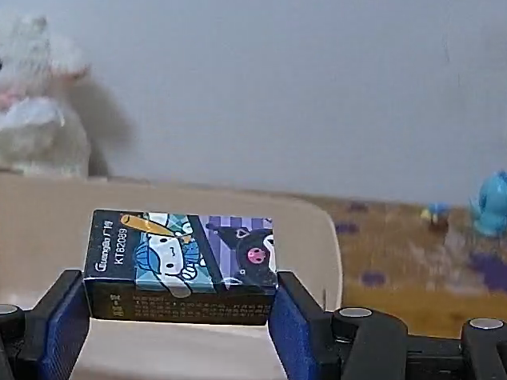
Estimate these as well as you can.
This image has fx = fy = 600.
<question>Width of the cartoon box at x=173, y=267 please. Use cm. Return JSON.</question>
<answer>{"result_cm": 2.6}</answer>
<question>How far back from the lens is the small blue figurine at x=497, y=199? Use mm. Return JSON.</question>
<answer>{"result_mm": 574}</answer>
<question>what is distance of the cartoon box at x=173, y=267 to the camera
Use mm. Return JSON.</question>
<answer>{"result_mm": 135}</answer>
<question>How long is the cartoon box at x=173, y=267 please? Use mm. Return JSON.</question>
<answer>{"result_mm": 43}</answer>
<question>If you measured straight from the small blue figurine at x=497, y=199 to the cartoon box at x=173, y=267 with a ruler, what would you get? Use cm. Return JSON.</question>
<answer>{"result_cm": 55.4}</answer>
